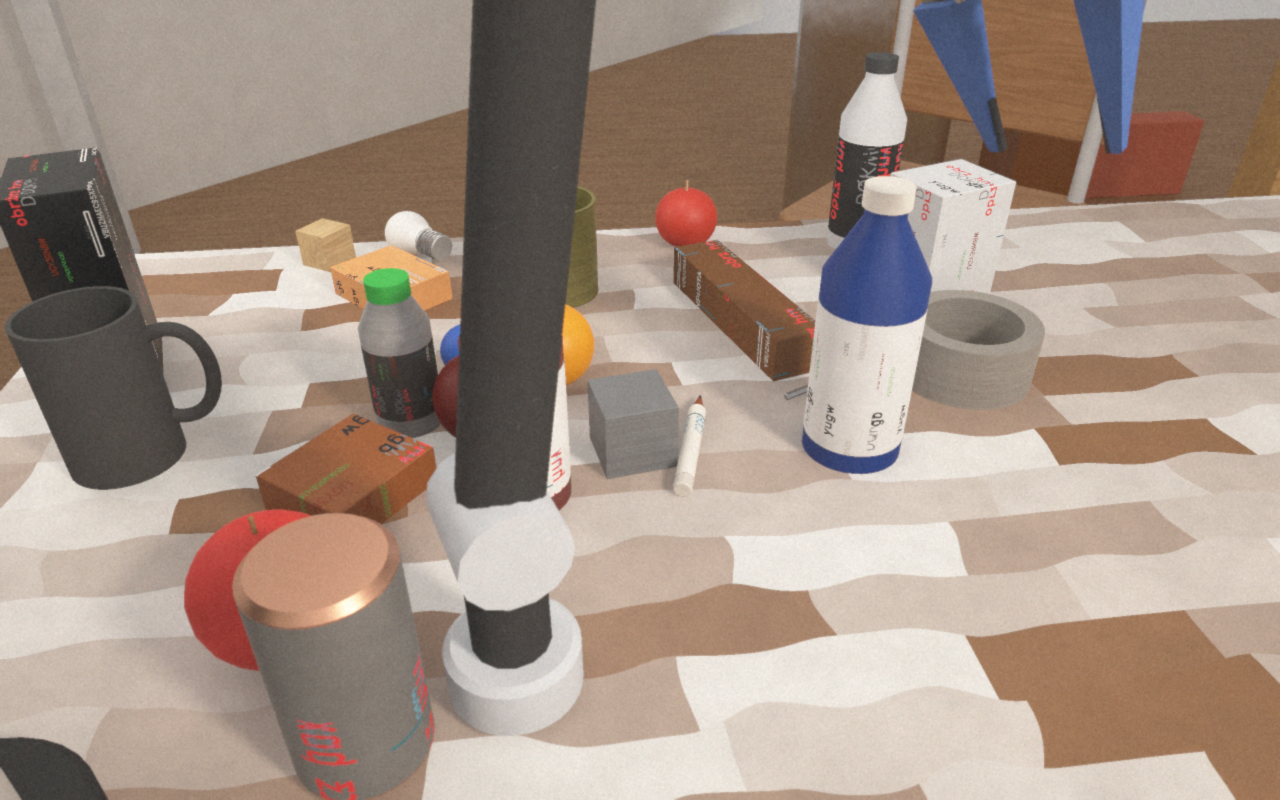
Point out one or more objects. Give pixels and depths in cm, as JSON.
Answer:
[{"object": "marker", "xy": [690, 449], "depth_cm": 61.5}, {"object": "box", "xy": [350, 472], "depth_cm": 56.8}]

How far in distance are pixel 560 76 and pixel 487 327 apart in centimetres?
9.5

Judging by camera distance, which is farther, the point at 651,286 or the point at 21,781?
the point at 651,286

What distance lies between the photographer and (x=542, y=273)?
32.9 cm

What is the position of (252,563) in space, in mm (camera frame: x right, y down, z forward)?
(-158, 67, 368)

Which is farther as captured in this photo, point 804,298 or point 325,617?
point 804,298

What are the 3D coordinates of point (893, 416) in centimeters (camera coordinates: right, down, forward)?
(16.6, 1.1, 59.1)

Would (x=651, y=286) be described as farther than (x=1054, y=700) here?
Yes

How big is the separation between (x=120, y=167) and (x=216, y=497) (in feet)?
8.865

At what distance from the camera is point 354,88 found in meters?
3.359

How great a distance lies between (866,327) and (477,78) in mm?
323

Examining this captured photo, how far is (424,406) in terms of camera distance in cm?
64.0

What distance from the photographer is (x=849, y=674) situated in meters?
0.471

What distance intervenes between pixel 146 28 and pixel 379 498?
110.52 inches

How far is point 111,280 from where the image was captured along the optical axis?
643mm

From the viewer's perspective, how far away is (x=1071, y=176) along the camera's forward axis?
249.4 centimetres

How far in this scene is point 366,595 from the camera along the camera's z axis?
0.355 metres

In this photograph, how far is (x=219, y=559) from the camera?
0.440m
